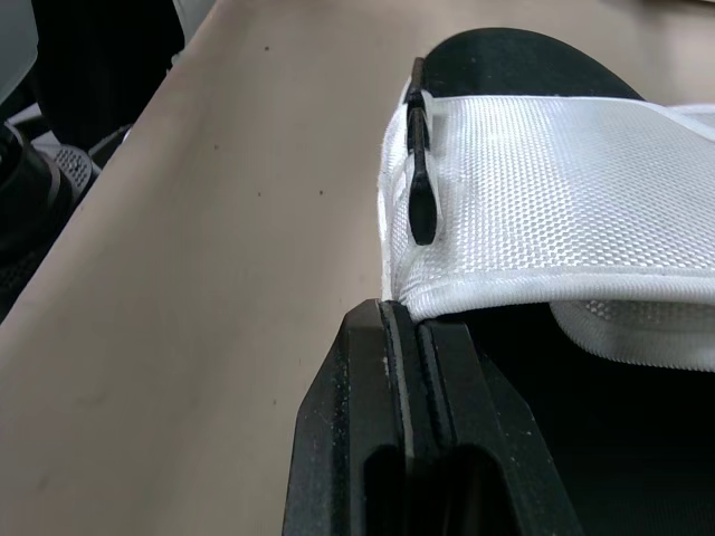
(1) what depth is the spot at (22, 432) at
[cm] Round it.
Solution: approximately 11cm
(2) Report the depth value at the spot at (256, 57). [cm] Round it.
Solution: approximately 21cm
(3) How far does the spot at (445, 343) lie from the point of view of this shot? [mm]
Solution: approximately 70mm
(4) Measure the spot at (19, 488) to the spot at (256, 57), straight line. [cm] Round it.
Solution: approximately 19cm
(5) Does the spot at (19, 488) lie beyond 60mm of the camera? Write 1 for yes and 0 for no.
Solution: 1
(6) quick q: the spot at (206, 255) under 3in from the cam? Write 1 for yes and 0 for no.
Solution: 0
